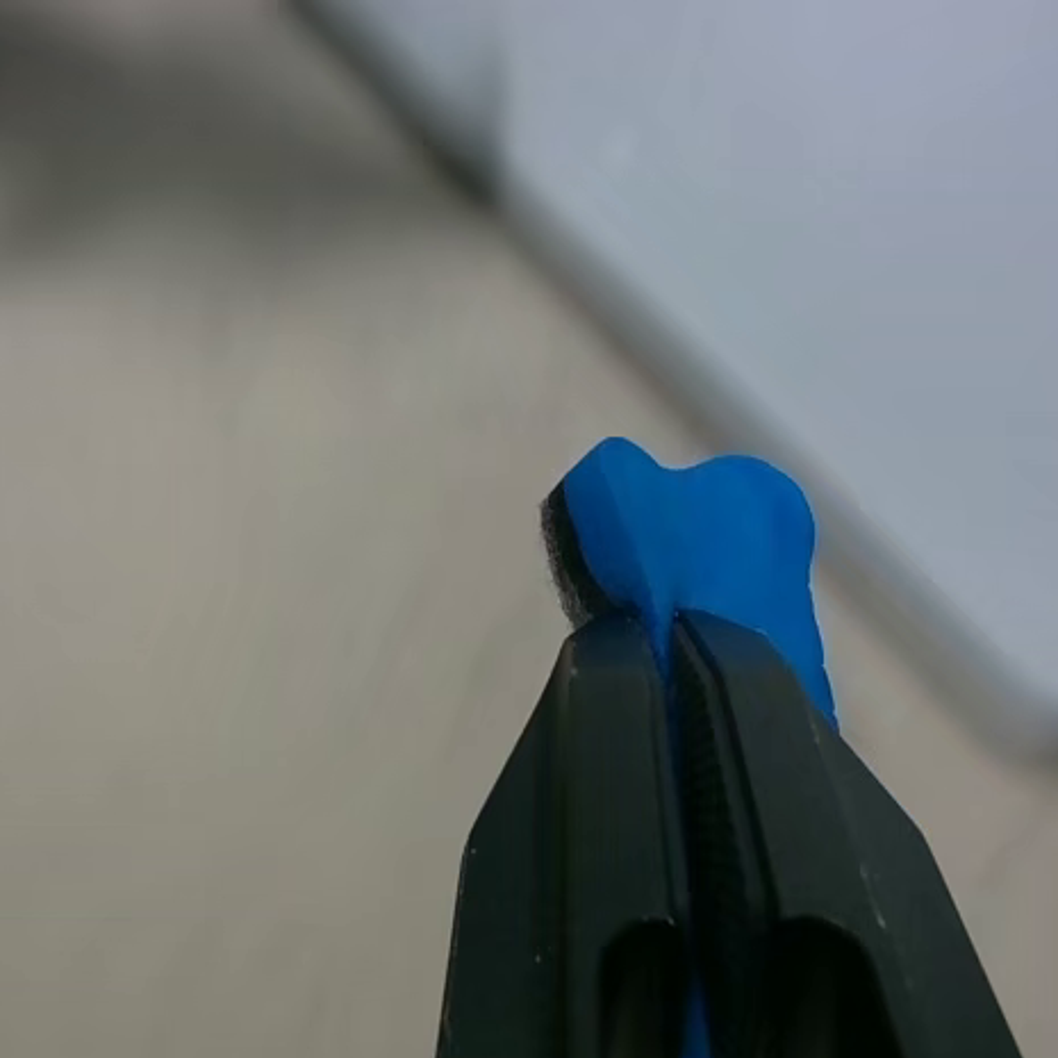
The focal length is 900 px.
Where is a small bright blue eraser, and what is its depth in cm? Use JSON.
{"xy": [695, 547], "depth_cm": 11.2}
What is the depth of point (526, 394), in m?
0.19
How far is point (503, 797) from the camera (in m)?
0.07
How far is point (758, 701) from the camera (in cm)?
7.5
